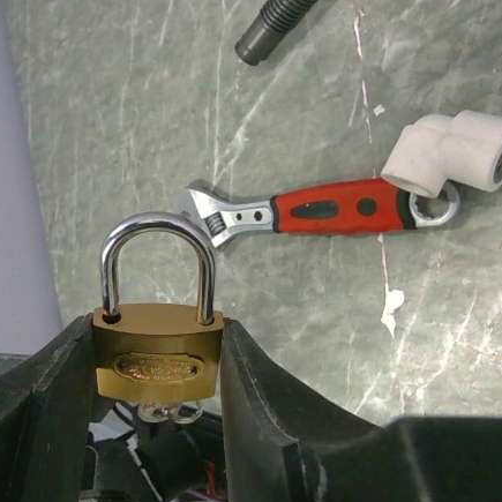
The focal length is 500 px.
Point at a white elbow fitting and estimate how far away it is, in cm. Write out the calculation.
Position in the image: (462, 149)
Edges: (450, 117), (457, 181)
Apparent size = sqrt((457 - 450)^2 + (181 - 117)^2) = 64 px
Actual size: about 3.4 cm
Distance = focal length * actual size / apparent size = 500 * 3.4 / 64 = 26.6 cm
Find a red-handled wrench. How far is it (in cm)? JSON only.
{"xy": [346, 207], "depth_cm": 33.8}
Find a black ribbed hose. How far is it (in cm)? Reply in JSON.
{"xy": [275, 16], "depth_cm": 34.5}
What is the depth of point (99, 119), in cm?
56.5
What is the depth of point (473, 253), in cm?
29.8
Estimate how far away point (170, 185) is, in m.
0.496
